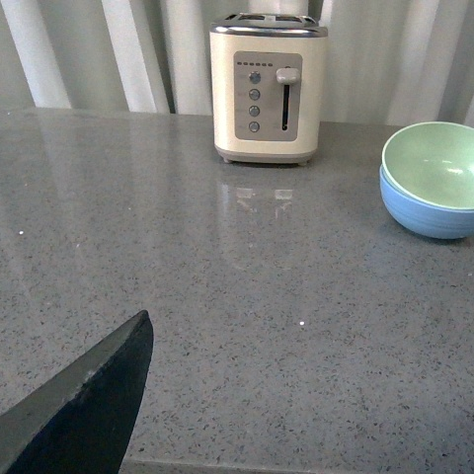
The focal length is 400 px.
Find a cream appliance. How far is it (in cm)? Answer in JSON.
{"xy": [267, 56], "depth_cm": 48.2}
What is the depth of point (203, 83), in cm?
74.6
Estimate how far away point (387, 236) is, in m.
0.425
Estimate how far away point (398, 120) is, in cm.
77.6
